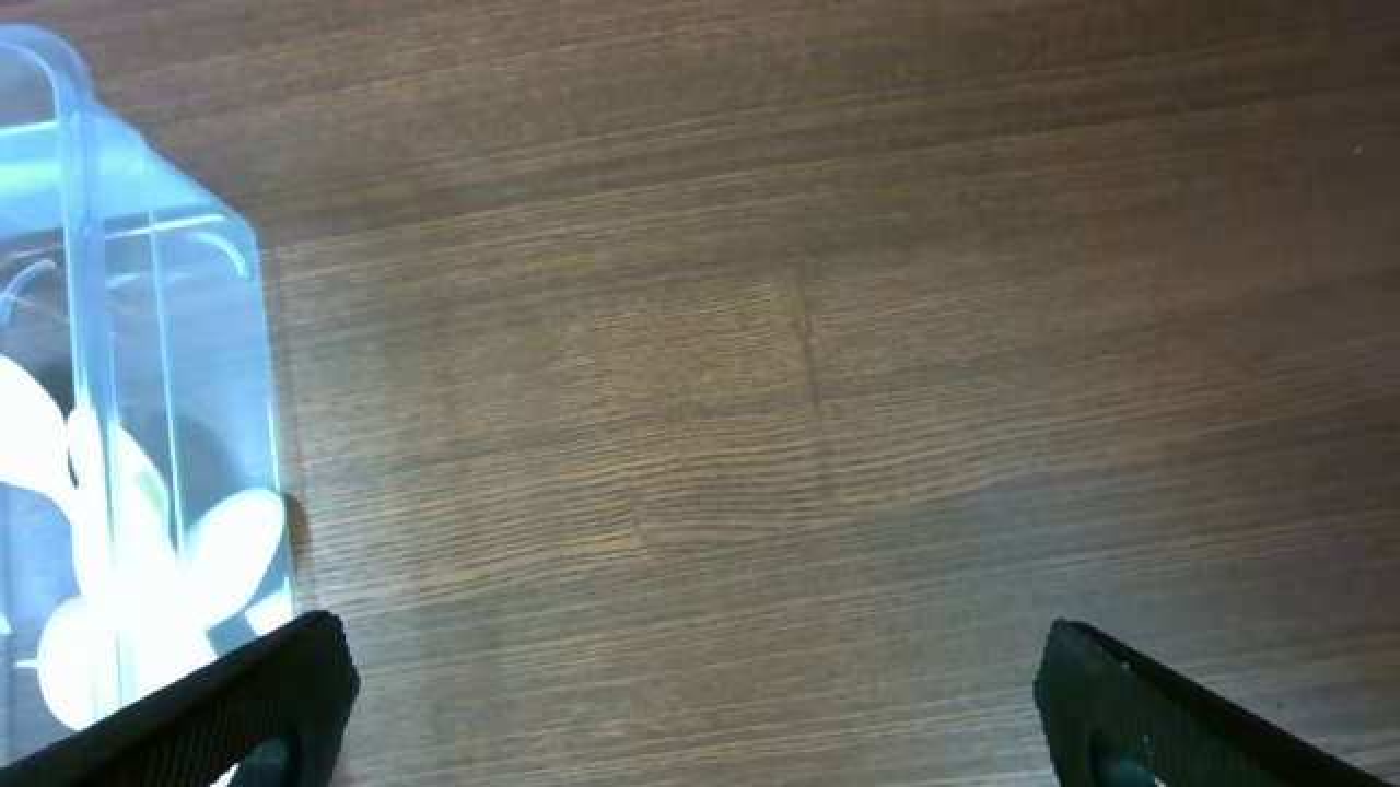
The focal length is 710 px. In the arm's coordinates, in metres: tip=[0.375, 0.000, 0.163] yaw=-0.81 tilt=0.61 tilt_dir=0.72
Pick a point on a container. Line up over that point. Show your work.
Container: at (143, 523)
Going straight down, the gripper lands at: (681, 569)
Offset right in the image ≈ -0.186 m
Offset up in the image ≈ 0.015 m
Image right, in the arm's axes = (cos(yaw), sin(yaw)) = (cos(-0.81), sin(-0.81)) = (0.689, -0.724)
Image up, in the arm's axes = (-sin(yaw), cos(yaw)) = (0.724, 0.689)
Move = offset right × image right + offset up × image up = -0.186 × (0.689, -0.724) + 0.015 × (0.724, 0.689) = (-0.117, 0.145) m
New position = tip + move = (0.375, 0.000) + (-0.117, 0.145) = (0.258, 0.145) m
Distance to move = √((-0.117)² + 0.145²) = 0.186 m
Lined up to begin with (within 0.02 m)? 0.186 ≥ 0.02, so no
